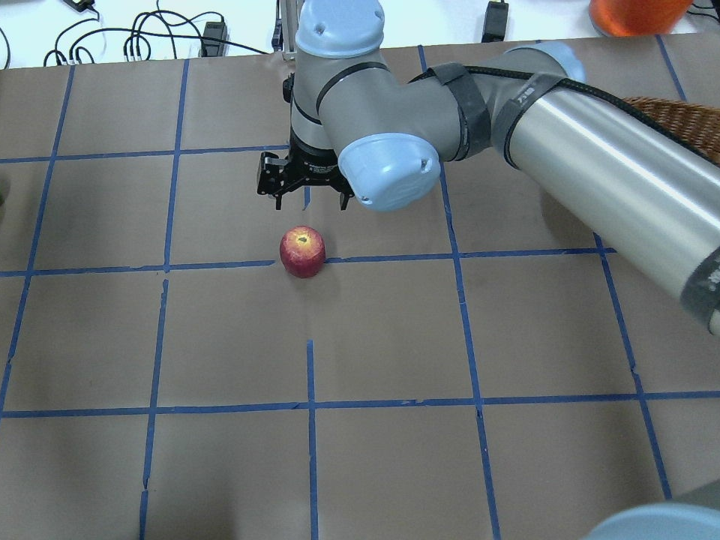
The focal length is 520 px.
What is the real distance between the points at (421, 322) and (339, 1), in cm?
51.8
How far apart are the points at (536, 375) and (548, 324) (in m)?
0.087
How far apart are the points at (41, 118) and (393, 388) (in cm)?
85.0
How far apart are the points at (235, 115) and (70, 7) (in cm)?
61.3
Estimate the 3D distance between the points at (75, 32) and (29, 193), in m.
0.499
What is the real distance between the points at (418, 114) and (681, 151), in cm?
18.2
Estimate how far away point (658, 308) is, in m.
0.816
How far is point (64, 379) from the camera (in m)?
0.826
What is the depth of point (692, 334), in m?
0.801
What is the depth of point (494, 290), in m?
0.845
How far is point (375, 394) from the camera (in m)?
0.787
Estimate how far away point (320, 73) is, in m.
0.465
